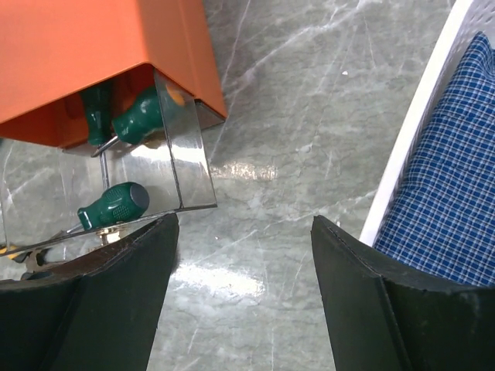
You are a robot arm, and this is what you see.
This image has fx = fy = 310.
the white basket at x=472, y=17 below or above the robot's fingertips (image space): above
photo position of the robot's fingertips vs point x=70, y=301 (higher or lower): higher
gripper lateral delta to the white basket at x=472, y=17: 163 mm to the right
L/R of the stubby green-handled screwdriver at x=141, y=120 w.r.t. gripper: left
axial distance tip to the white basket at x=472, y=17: 154 mm
